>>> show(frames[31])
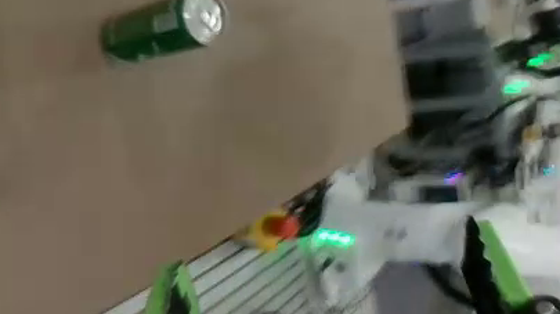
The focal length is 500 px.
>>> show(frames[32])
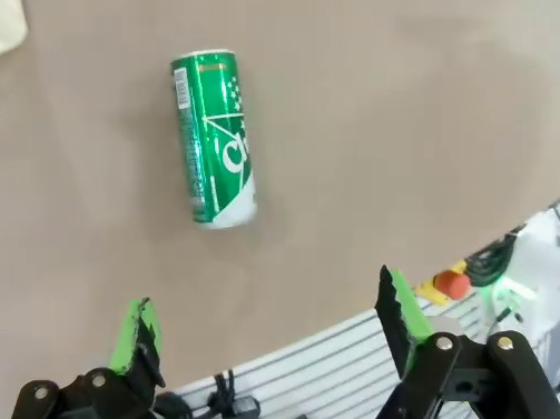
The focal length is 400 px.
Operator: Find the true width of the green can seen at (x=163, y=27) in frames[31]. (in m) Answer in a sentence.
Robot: The true width of the green can seen at (x=163, y=27) in frames[31] is 0.049 m.
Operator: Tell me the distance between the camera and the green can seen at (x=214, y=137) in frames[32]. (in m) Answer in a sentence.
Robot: The camera sees the green can seen at (x=214, y=137) in frames[32] at a depth of 0.294 m.
